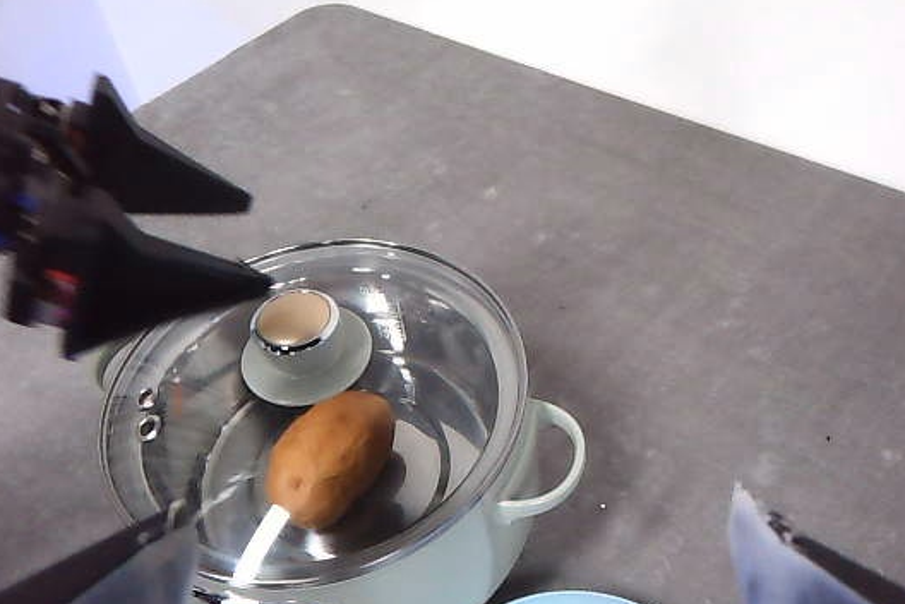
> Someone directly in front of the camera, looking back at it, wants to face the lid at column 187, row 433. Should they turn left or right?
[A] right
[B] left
A
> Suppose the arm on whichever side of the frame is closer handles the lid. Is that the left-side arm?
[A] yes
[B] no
A
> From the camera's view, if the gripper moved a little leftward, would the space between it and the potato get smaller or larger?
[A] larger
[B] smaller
B
